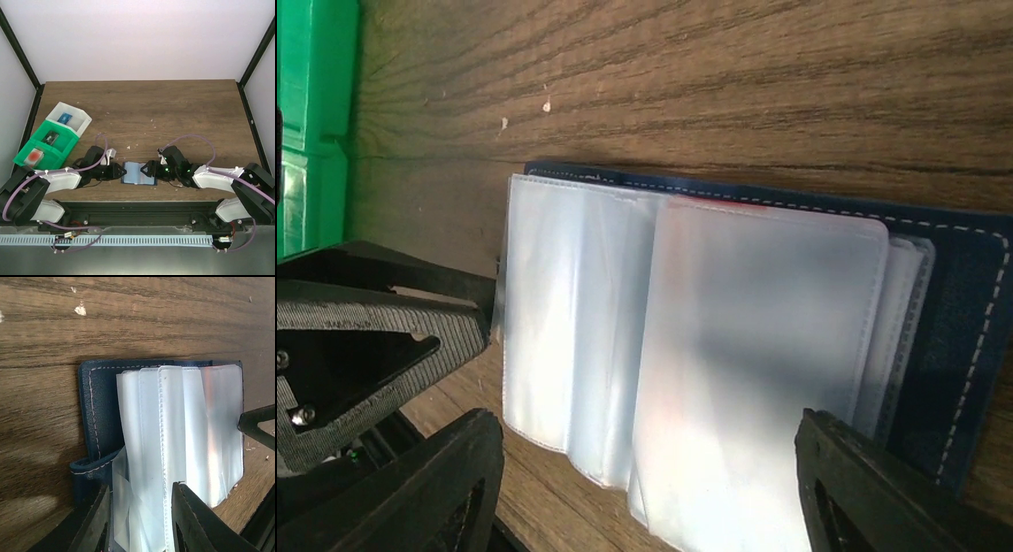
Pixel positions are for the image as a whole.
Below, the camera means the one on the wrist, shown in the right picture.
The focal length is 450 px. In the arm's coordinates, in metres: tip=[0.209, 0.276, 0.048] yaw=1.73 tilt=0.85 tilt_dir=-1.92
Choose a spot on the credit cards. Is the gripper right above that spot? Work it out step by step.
Credit cards: pixel (755, 210)
Spot straight below the gripper: (717, 410)
Error right in the picture: about 0.011 m
Error up in the picture: about 0.049 m
Picture right, in the arm's axes = (cos(yaw), sin(yaw)) = (cos(1.73), sin(1.73)) = (-0.159, 0.987)
Picture up, in the arm's axes = (-sin(yaw), cos(yaw)) = (-0.987, -0.159)
Move = error right * picture right + error up * picture up = 0.011 * (-0.159, 0.987) + 0.049 * (-0.987, -0.159) = (-0.050, 0.003) m
New position = tip + move = (0.209, 0.276) + (-0.050, 0.003) = (0.159, 0.279) m
Distance to move = sqrt((-0.050)^2 + 0.003^2) = 0.050 m
Lined up (within 0.02 m)? 0.050 >= 0.02, so no
